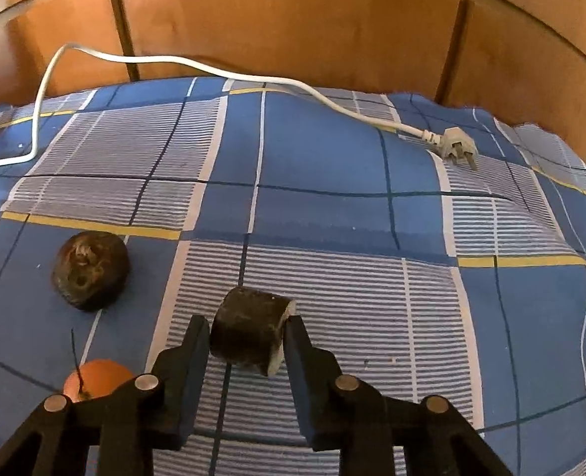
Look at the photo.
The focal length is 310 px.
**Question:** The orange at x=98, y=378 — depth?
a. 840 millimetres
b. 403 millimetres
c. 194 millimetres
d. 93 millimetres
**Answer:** d

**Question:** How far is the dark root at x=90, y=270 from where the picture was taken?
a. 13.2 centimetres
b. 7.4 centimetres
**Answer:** a

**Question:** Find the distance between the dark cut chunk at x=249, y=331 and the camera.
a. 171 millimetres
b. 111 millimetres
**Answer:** b

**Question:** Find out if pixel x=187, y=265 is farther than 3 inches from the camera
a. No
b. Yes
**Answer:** b

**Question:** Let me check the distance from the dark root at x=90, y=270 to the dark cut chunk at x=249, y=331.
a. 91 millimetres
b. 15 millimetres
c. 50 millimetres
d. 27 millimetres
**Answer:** a

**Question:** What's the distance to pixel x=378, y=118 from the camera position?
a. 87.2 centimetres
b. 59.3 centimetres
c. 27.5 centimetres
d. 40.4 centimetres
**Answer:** c

